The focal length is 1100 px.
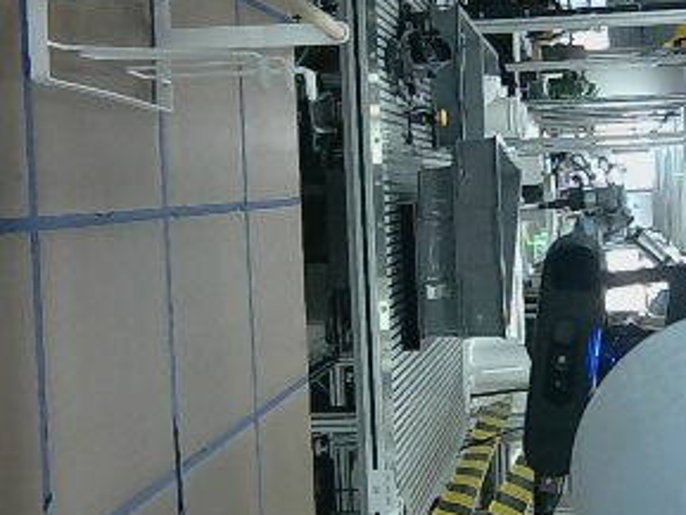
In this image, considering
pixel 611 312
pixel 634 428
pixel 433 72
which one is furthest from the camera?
pixel 433 72

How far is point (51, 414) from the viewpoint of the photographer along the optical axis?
0.831 metres

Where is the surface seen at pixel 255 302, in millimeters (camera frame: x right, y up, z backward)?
(-99, -51, -1296)

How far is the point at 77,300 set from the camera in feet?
2.857

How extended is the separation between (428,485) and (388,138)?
0.774 m

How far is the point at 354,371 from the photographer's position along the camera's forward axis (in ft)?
6.824

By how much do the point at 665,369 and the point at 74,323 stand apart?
2.418 ft

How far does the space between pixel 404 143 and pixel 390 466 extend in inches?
25.21

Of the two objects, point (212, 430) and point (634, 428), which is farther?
point (212, 430)

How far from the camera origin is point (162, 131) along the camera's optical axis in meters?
1.040

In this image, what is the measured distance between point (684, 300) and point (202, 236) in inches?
31.01

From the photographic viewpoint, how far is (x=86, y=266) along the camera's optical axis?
2.920ft

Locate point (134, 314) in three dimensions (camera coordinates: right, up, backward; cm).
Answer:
(-17.5, -4.8, -97.2)

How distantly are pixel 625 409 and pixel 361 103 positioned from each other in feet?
6.113

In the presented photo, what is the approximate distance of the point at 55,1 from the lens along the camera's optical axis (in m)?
0.841

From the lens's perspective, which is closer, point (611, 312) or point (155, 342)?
point (611, 312)

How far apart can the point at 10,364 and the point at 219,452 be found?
42.1 centimetres

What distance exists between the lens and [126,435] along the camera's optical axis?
95.1cm

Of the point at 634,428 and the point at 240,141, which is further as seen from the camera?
the point at 240,141

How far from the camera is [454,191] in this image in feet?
7.370

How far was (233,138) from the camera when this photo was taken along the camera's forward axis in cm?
123.5

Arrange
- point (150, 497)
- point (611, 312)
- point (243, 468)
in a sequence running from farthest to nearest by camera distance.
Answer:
point (243, 468) → point (150, 497) → point (611, 312)

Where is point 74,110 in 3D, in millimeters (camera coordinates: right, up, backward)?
(-202, 113, -873)
